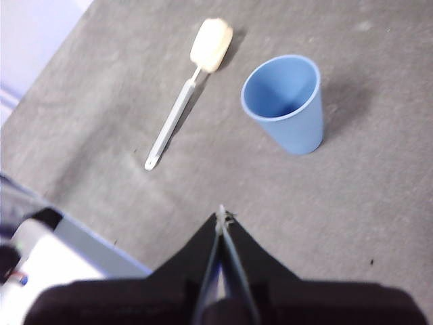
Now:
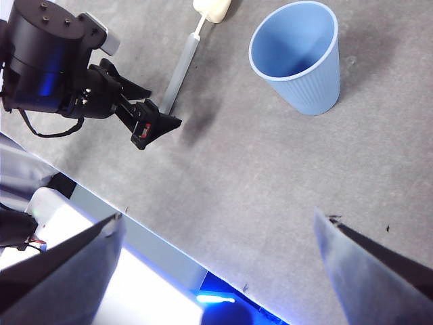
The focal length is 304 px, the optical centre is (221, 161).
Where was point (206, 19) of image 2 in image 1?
[201, 70]
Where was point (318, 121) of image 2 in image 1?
[304, 160]
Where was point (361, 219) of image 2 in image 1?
[346, 252]
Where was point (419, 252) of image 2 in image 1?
[401, 285]
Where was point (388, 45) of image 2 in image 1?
[364, 96]
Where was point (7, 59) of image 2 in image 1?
moved
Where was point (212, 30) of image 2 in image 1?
[206, 79]
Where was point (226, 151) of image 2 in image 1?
[217, 187]
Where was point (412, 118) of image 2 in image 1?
[389, 159]
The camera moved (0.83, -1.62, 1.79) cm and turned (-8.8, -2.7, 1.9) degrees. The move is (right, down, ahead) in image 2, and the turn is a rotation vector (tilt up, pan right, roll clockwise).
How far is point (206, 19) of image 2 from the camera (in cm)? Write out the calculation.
In image 1: (201, 70)
Lens distortion: small
Corrected for the turn = (201, 70) rotated by (8.8, 2.7, -1.9) degrees = (211, 17)
Shift in x = 211 - 206 = 5 px, too small to triangulate
Estimated depth ≈ 49.3 cm
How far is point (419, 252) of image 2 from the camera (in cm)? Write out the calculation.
In image 1: (401, 285)
Lens distortion: small
Corrected for the turn = (401, 285) rotated by (8.8, 2.7, -1.9) degrees = (415, 230)
Shift in y = 230 - 252 = -22 px
Pixels from centre = 230 - 161 = 69 px
Depth = (focal length * move down - pixels from centre * move ahead) / shift = (304 * (-1.62) - 69 * 1.79) / (-22) = (-492.48 - 123.51) / (-22) = -615.99 / (-22) = 28.0 cm
